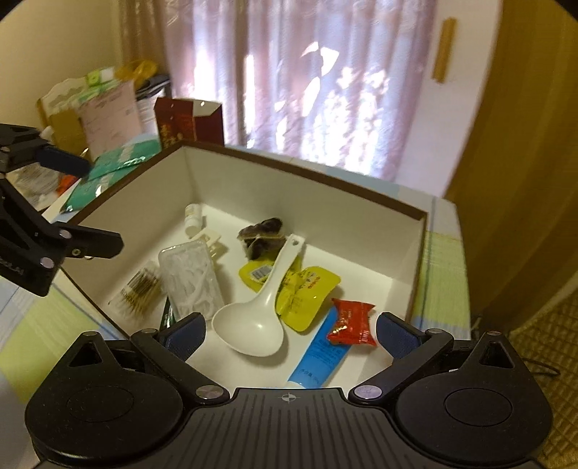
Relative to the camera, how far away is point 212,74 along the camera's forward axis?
3.912 ft

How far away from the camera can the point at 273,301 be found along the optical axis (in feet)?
0.95

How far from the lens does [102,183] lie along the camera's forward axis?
425mm

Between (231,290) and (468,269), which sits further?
(468,269)

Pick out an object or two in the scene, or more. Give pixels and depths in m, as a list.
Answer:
- box (303, 173): 0.301 m
- tube (320, 355): 0.243 m

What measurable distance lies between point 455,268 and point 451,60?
0.59 m

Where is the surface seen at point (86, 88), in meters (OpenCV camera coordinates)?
(-1.069, -0.865, 0.963)

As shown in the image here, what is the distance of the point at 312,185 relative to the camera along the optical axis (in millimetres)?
306

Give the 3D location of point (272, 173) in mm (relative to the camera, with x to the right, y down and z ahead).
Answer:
(-14, -91, 321)

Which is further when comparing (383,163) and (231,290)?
(383,163)

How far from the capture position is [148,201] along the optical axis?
32.8cm

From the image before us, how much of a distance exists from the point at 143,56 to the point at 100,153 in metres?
0.85

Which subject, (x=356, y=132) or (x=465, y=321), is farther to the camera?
(x=356, y=132)

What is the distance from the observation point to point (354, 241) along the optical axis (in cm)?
32.9

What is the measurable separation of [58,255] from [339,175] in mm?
469

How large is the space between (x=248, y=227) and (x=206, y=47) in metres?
1.33

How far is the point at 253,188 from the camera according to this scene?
1.150 feet

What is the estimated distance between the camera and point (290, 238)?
14.05 inches
